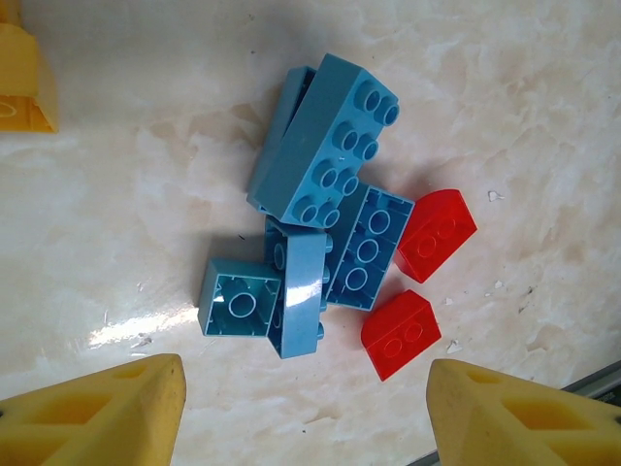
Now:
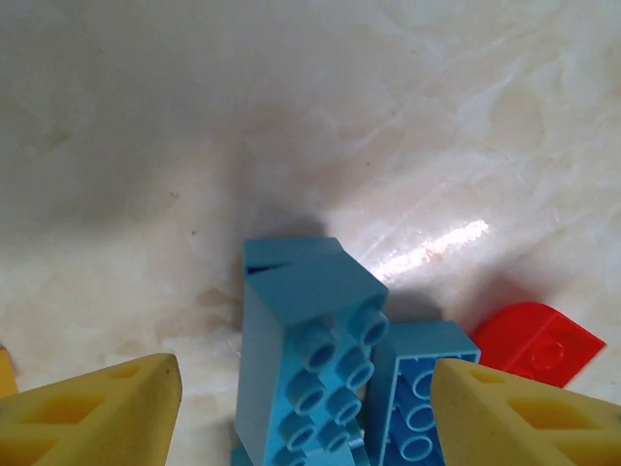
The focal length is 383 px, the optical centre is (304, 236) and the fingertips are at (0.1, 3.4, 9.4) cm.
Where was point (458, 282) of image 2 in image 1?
[400, 171]
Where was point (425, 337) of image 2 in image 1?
[381, 190]
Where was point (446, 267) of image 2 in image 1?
[396, 156]
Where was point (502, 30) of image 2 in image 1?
[458, 12]
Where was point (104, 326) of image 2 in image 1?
[149, 103]
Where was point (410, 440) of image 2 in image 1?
[355, 269]
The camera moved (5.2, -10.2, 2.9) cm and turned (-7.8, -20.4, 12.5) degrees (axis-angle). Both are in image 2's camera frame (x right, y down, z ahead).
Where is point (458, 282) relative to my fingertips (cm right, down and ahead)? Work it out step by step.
Match in image 1: (400, 171)
Lens distortion: small
Without the rotation = (400, 171) rotated by (7.8, 20.4, -12.5) degrees = (546, 59)
Shift in y = 59 − 282 = -223 px
Pixels from centre = 59 − 236 = -177 px
Depth = (focal length × move down − pixels from centre × move ahead) / shift = (383 × (-10.2) − (-177) × 2.9) / (-223) = (-3906.6 − (-513.3)) / (-223) = -3393.3 / (-223) = 15.2 cm
Right of the camera = (x − centre x) × depth / focal length = (458 − 304) × 15.2 / 383 = 6.1 cm
Down from the camera = (y − centre y) × depth / focal length = (282 − 236) × 15.2 / 383 = 1.8 cm
Offset = (right, down, depth) − fingertips = (6.1, 1.8, 15.2) − (0.1, 3.4, 9.4) = (6.0, -1.6, 5.8) cm
Between the fingers? no
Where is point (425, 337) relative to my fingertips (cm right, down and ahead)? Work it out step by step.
Match in image 1: (381, 190)
Lens distortion: small
Without the rotation = (381, 190) rotated by (7.8, 20.4, -12.5) degrees = (524, 89)
Shift in y = 89 − 337 = -248 px
Pixels from centre = 89 − 236 = -147 px
Depth = (focal length × move down − pixels from centre × move ahead) / shift = (383 × (-10.2) − (-147) × 2.9) / (-248) = (-3906.6 − (-426.3)) / (-248) = -3480.3 / (-248) = 14.0 cm
Right of the camera = (x − centre x) × depth / focal length = (425 − 304) × 14.0 / 383 = 4.4 cm
Down from the camera = (y − centre y) × depth / focal length = (337 − 236) × 14.0 / 383 = 3.7 cm
Offset = (right, down, depth) − fingertips = (4.4, 3.7, 14.0) − (0.1, 3.4, 9.4) = (4.3, 0.3, 4.6) cm
Between the fingers? no
